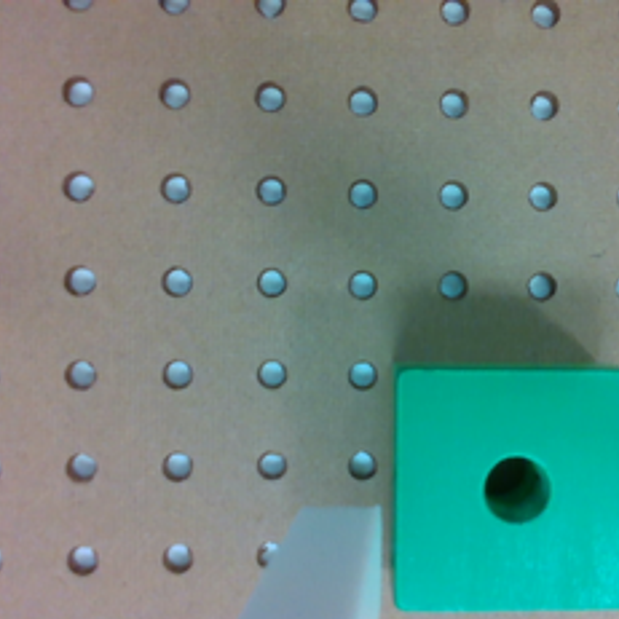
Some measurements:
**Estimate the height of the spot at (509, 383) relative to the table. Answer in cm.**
3.1

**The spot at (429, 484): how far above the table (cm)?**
3.2

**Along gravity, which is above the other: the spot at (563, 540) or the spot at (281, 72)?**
spot at (563, 540)

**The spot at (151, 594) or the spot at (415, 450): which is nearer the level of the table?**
spot at (151, 594)

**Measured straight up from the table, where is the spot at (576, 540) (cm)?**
3.1

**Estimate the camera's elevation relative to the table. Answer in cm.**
23.0

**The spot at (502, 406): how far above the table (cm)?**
3.1

